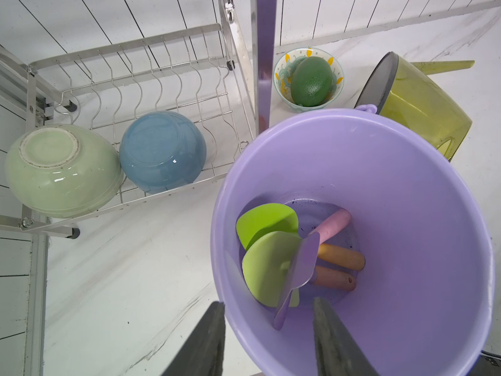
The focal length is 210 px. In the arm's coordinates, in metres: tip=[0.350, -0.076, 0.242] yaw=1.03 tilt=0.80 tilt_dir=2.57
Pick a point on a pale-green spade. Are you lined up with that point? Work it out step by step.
Pale-green spade: at (267, 266)
Going straight down, the gripper lands at: (256, 280)
Gap right in the image ≈ 0.009 m
Gap up in the image ≈ 0.017 m
Image right, in the arm's axes = (cos(yaw), sin(yaw)) = (cos(1.03), sin(1.03)) = (0.515, 0.857)
Image up, in the arm's axes = (-sin(yaw), cos(yaw)) = (-0.857, 0.515)
Move = gap right × image right + gap up × image up = 0.009 × (0.515, 0.857) + 0.017 × (-0.857, 0.515) = (-0.010, 0.016) m
New position = tip + move = (0.350, -0.076) + (-0.010, 0.016) = (0.340, -0.060) m
Length of the move = √((-0.010)² + 0.016²) = 0.019 m
Lined up (within 0.02 m)? 0.019 < 0.02, so yes
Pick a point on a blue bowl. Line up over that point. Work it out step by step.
Blue bowl: at (162, 153)
Going straight down, the gripper lands at: (256, 280)
Gap right in the image ≈ -0.120 m
Gap up in the image ≈ 0.143 m
Image right, in the arm's axes = (cos(yaw), sin(yaw)) = (cos(1.03), sin(1.03)) = (0.515, 0.857)
Image up, in the arm's axes = (-sin(yaw), cos(yaw)) = (-0.857, 0.515)
Move = gap right × image right + gap up × image up = -0.120 × (0.515, 0.857) + 0.143 × (-0.857, 0.515) = (-0.184, -0.029) m
New position = tip + move = (0.350, -0.076) + (-0.184, -0.029) = (0.166, -0.105) m
Length of the move = √((-0.184)² + (-0.029)²) = 0.186 m
Lined up before moving (within 0.02 m)? 0.186 ≥ 0.02, so no
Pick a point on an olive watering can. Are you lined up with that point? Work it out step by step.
Olive watering can: at (421, 107)
Going straight down, the gripper lands at: (256, 280)
Gap right in the image ≈ 0.217 m
Gap up in the image ≈ 0.205 m
Image right, in the arm's axes = (cos(yaw), sin(yaw)) = (cos(1.03), sin(1.03)) = (0.515, 0.857)
Image up, in the arm's axes = (-sin(yaw), cos(yaw)) = (-0.857, 0.515)
Move = gap right × image right + gap up × image up = 0.217 × (0.515, 0.857) + 0.205 × (-0.857, 0.515) = (-0.064, 0.292) m
New position = tip + move = (0.350, -0.076) + (-0.064, 0.292) = (0.286, 0.216) m
Length of the move = √((-0.064)² + 0.292²) = 0.299 m
Lined up (within 0.02 m)? 0.299 ≥ 0.02, so no
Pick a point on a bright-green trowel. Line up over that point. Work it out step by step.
Bright-green trowel: at (265, 221)
Going straight down, the gripper lands at: (256, 280)
Gap right in the image ≈ 0.008 m
Gap up in the image ≈ 0.060 m
Image right, in the arm's axes = (cos(yaw), sin(yaw)) = (cos(1.03), sin(1.03)) = (0.515, 0.857)
Image up, in the arm's axes = (-sin(yaw), cos(yaw)) = (-0.857, 0.515)
Move = gap right × image right + gap up × image up = 0.008 × (0.515, 0.857) + 0.060 × (-0.857, 0.515) = (-0.047, 0.038) m
New position = tip + move = (0.350, -0.076) + (-0.047, 0.038) = (0.303, -0.038) m
Length of the move = √((-0.047)² + 0.038²) = 0.060 m
Lined up before moving (within 0.02 m)? 0.060 ≥ 0.02, so no
